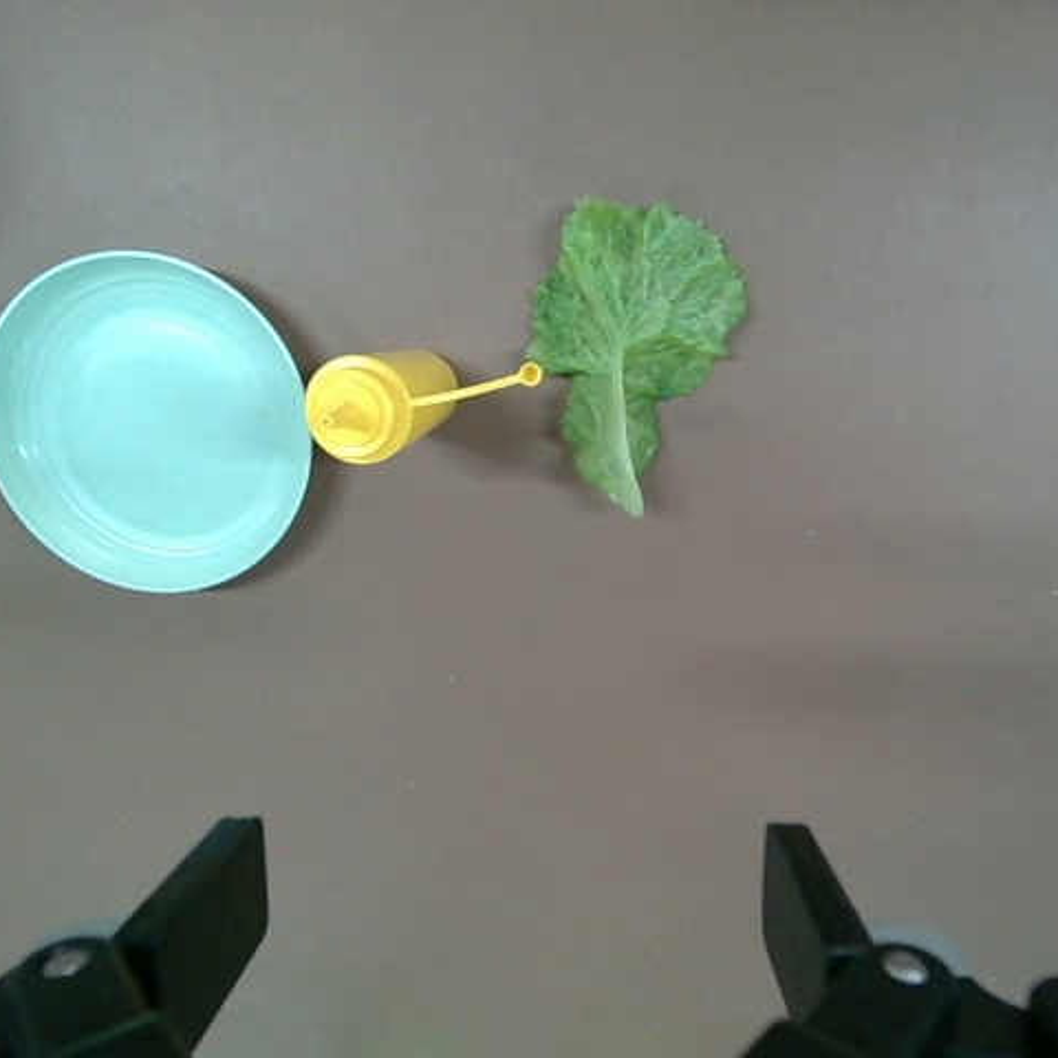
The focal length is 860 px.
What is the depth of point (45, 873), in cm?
59.7
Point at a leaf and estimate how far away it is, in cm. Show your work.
Position in the image: (640, 307)
Endpoints: (565, 438), (684, 216)
Size in pixels = √((684 − 565)² + (438 − 216)²) = 252 px
Actual size ≈ 13.9 cm
Depth = focal length × actual size ÷ size in pixels = 860 × 13.9 ÷ 252 = 47.4 cm
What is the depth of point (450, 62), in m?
0.47
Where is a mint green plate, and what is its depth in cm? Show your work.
Position in the image: (139, 395)
Endpoints: (144, 254), (144, 589)
Size in pixels = 589 − 254 = 335 px
Actual size ≈ 19.7 cm
Depth = focal length × actual size ÷ size in pixels = 860 × 19.7 ÷ 335 = 50.6 cm
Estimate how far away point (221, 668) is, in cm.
55.4
